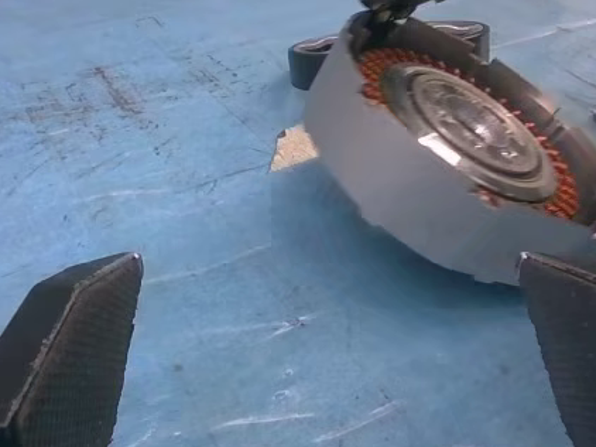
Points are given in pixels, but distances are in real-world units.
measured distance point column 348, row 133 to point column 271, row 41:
17.4 centimetres.
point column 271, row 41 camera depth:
30.5 centimetres.
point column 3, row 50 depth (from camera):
29.9 centimetres.
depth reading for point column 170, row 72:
27.5 centimetres.
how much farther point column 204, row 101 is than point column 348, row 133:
10.1 centimetres.
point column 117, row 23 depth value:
32.9 centimetres.
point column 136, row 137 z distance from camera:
22.7 centimetres.
